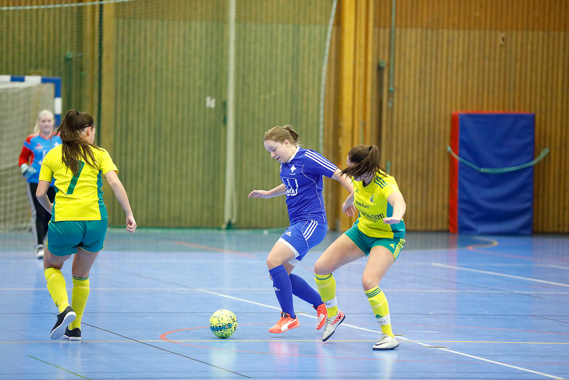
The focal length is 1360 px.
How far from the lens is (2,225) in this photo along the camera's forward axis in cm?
2684

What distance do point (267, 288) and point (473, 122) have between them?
16.8m

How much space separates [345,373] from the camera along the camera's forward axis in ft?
25.7

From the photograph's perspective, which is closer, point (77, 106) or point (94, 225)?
point (94, 225)

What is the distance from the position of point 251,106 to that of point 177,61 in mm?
1859

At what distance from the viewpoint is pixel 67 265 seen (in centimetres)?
1767

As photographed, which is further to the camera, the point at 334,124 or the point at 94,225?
the point at 334,124

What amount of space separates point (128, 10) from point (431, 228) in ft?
28.7

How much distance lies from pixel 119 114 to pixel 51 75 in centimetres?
168

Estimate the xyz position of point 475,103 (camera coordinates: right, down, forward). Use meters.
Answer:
(4.45, -2.00, 31.58)

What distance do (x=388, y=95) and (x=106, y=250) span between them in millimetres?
11690

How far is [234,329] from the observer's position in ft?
32.2

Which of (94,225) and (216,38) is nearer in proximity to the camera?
(94,225)

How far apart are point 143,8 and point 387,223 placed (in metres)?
21.0

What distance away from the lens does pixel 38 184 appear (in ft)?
29.3

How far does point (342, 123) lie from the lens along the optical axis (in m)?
30.1

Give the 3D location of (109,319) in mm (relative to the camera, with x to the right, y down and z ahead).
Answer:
(-1412, 1045, 10930)

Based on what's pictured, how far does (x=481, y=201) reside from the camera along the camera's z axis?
30984 millimetres

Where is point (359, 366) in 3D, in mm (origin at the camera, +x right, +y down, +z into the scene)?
(451, 1069, 8203)

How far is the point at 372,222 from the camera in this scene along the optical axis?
961 centimetres

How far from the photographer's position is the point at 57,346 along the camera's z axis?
894cm
